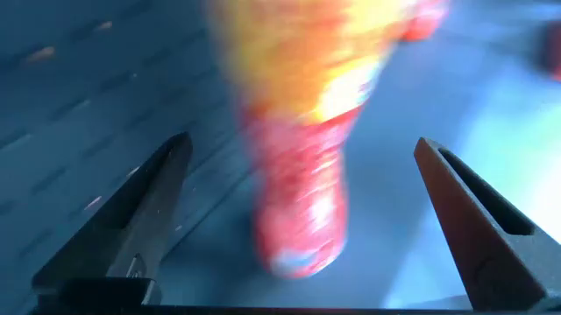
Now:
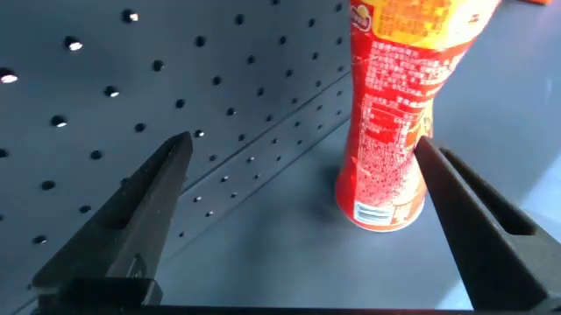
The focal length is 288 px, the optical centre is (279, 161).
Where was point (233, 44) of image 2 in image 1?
[112, 110]
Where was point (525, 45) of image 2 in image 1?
[403, 75]
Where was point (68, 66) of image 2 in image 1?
out of view
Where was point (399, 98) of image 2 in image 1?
moved
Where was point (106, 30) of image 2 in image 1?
out of view
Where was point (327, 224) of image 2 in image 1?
[252, 277]
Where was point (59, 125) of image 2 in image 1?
out of view
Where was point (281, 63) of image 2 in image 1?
[176, 120]
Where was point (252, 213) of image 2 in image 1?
[168, 282]
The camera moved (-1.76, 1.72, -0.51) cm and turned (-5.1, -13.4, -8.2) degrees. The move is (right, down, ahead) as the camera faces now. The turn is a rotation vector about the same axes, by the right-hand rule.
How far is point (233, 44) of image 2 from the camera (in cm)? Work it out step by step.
Match in image 1: (112, 110)
Lens distortion: small
Corrected for the turn = (112, 110) rotated by (5.1, 13.4, 8.2) degrees = (200, 72)
Disparity in x = 200 − 233 = -33 px
Pixels from centre = 200 − 279 = -79 px
Depth = (focal length × move right − pixels from centre × move ahead) / disparity = (288 × (-1.76) − (-79) × (-0.51)) / (-33) = (-506.88 − 40.29) / (-33) = -547.17 / (-33) = 16.6 cm
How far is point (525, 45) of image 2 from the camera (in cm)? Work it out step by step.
Match in image 1: (403, 75)
Lens distortion: small
Corrected for the turn = (403, 75) rotated by (5.1, 13.4, 8.2) degrees = (515, 58)
Disparity in y = 58 − 45 = 13 px
Pixels from centre = 58 − 161 = -103 px
Depth = (focal length × move down − pixels from centre × move ahead) / disparity = (288 × 1.72 − (-103) × (-0.51)) / 13 = (495.36 − 52.53) / 13 = 442.83 / 13 = 34.1 cm
